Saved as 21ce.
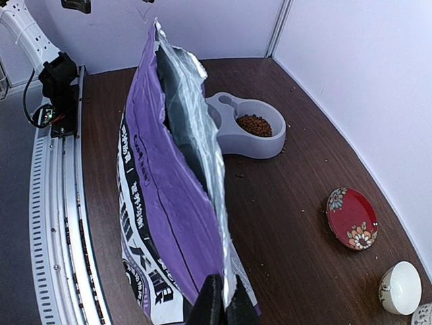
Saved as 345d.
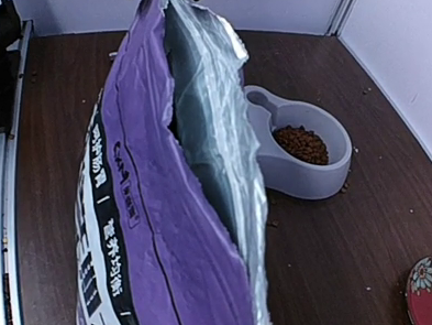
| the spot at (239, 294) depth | 3 in |
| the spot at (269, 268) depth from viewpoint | 17 in |
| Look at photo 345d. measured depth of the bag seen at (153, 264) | 5 in |
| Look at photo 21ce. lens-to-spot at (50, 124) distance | 18 in |
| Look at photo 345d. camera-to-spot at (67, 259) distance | 15 in |
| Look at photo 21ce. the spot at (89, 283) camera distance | 12 in |
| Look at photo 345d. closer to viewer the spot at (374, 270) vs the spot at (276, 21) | The spot at (374, 270) |
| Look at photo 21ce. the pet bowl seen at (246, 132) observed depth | 21 in |
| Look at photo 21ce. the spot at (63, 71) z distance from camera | 15 in |
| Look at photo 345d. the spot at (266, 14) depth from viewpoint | 33 in |
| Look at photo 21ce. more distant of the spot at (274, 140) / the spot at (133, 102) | The spot at (274, 140) |
